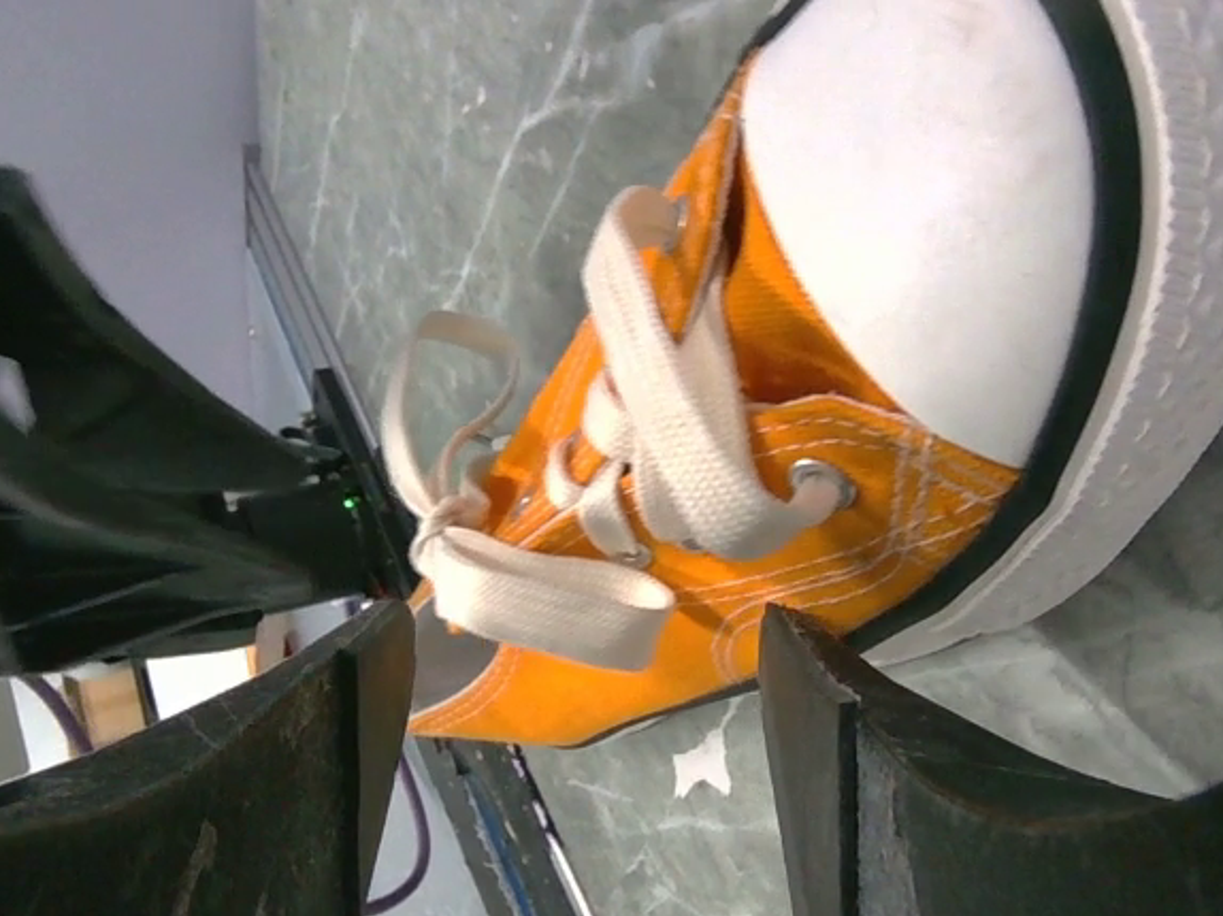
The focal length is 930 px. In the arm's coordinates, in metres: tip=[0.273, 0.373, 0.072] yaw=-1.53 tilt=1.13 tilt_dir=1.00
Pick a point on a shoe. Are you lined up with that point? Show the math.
Shoe: pixel (940, 292)
Spot straight below the gripper: (699, 595)
Gap right in the image ≈ 0.049 m
Gap up in the image ≈ 0.055 m
Image right, in the arm's axes = (cos(yaw), sin(yaw)) = (cos(-1.53), sin(-1.53)) = (0.041, -0.999)
Image up, in the arm's axes = (-sin(yaw), cos(yaw)) = (0.999, 0.041)
Move = gap right × image right + gap up × image up = 0.049 × (0.041, -0.999) + 0.055 × (0.999, 0.041) = (0.057, -0.047) m
New position = tip + move = (0.273, 0.373) + (0.057, -0.047) = (0.330, 0.326) m
Length of the move = √(0.057² + (-0.047)²) = 0.074 m
Lined up (within 0.02 m)? 0.074 ≥ 0.02, so no
